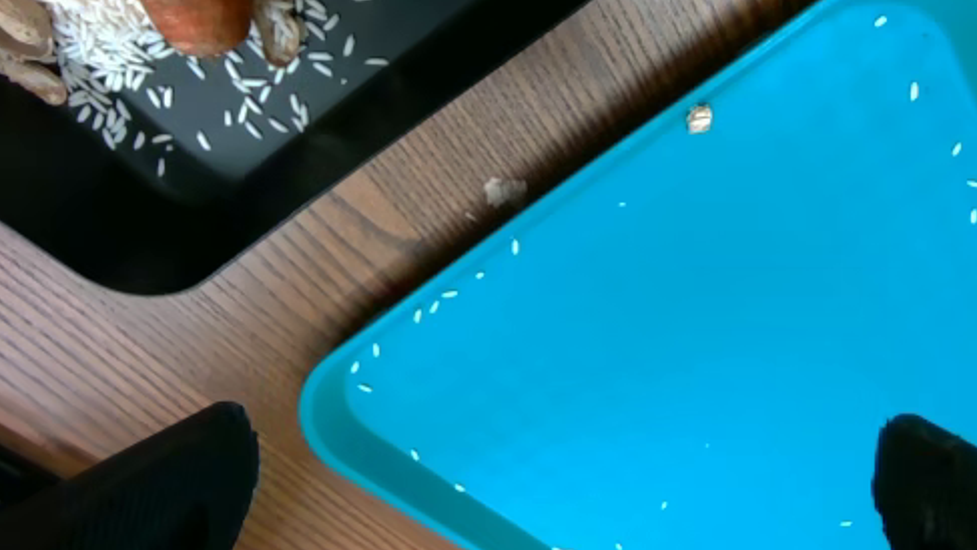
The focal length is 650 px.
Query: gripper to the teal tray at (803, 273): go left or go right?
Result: Right.
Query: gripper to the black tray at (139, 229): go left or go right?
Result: Left.
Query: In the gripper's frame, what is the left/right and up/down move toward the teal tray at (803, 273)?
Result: The alignment correction needed for the teal tray at (803, 273) in the gripper's own frame is 96 mm to the right and 67 mm down.
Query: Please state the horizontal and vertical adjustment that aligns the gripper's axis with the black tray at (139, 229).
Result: Go 136 mm to the left and 24 mm down.
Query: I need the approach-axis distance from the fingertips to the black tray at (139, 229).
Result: About 110 mm along the axis.
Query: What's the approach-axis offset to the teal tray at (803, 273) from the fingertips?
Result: The teal tray at (803, 273): 155 mm.
